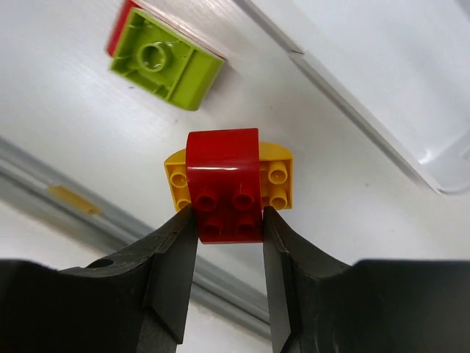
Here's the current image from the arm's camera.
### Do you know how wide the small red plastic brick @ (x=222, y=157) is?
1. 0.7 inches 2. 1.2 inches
2

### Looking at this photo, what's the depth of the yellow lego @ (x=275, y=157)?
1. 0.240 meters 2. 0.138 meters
2

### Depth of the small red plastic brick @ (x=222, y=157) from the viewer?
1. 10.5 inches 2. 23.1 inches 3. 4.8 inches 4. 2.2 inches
3

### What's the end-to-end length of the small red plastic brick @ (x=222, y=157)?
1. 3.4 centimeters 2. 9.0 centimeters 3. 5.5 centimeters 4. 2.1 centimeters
3

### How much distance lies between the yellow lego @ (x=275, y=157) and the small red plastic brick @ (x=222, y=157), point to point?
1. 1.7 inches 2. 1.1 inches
2

